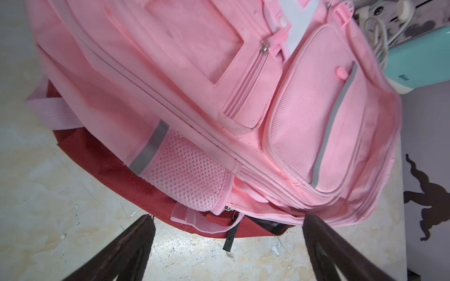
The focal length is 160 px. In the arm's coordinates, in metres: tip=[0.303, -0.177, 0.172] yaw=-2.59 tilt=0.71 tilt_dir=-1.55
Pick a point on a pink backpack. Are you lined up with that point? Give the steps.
Pink backpack: pixel (241, 101)
Where the gripper would land if it went straight down: (206, 207)
Gap right in the picture ~ 0.029 m
Gap up in the picture ~ 0.088 m
Picture right, in the arm's axes = (cos(yaw), sin(yaw)) = (cos(-2.59), sin(-2.59)) = (-0.852, -0.524)
Picture up, in the arm's axes = (-sin(yaw), cos(yaw)) = (0.524, -0.852)
Move = gap right * picture right + gap up * picture up = 0.029 * (-0.852, -0.524) + 0.088 * (0.524, -0.852) = (0.021, -0.090) m
New position = tip + move = (0.303, -0.177) + (0.021, -0.090) = (0.324, -0.267) m
Length of the move = sqrt(0.021**2 + (-0.090)**2) = 0.092 m
Lined up (within 0.02 m)? 0.092 >= 0.02, so no
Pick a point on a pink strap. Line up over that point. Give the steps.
Pink strap: pixel (58, 117)
Where the gripper would land if it went straight down: (206, 207)
Gap right in the picture ~ -0.116 m
Gap up in the picture ~ 0.070 m
Picture right, in the arm's axes = (cos(yaw), sin(yaw)) = (cos(-2.59), sin(-2.59)) = (-0.852, -0.524)
Picture up, in the arm's axes = (-sin(yaw), cos(yaw)) = (0.524, -0.852)
Move = gap right * picture right + gap up * picture up = -0.116 * (-0.852, -0.524) + 0.070 * (0.524, -0.852) = (0.136, 0.001) m
New position = tip + move = (0.303, -0.177) + (0.136, 0.001) = (0.439, -0.176) m
Length of the move = sqrt(0.136**2 + 0.001**2) = 0.136 m
Lined up already (within 0.02 m)? 0.136 >= 0.02, so no
